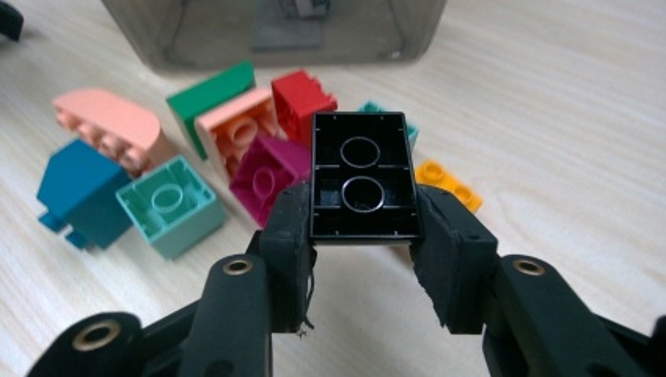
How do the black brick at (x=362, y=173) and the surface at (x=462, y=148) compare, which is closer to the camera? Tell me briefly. The nearer one is the black brick at (x=362, y=173).
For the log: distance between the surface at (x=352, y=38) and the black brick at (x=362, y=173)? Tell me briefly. Roughly 5.6 inches.
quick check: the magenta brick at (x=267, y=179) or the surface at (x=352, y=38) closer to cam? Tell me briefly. The magenta brick at (x=267, y=179).
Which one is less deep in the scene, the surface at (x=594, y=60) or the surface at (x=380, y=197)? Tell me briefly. Going with the surface at (x=380, y=197).
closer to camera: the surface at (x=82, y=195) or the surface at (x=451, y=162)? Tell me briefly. The surface at (x=82, y=195) is closer.
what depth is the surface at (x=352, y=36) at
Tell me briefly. About 8.2 inches from the camera.
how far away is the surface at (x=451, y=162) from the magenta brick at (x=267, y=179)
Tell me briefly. Roughly 3.9 inches in a straight line.
